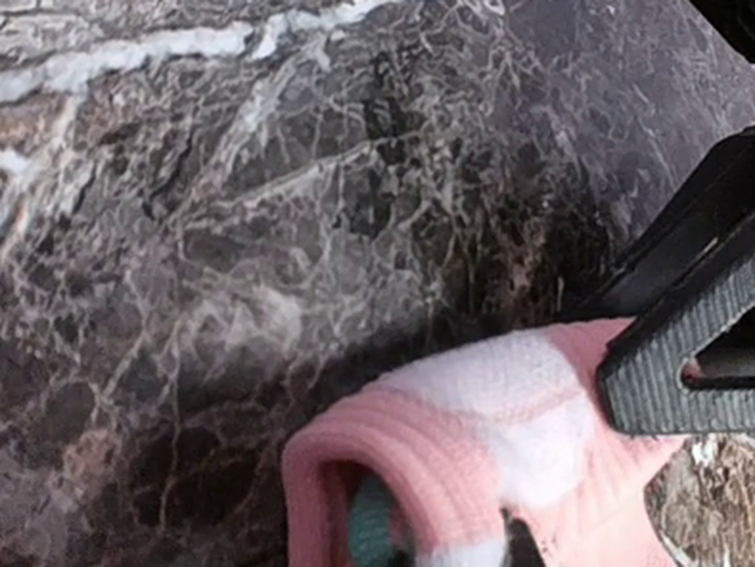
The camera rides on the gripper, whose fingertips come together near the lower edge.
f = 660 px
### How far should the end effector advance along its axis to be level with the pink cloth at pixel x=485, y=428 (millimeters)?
8

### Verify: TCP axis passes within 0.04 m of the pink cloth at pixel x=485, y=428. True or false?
true

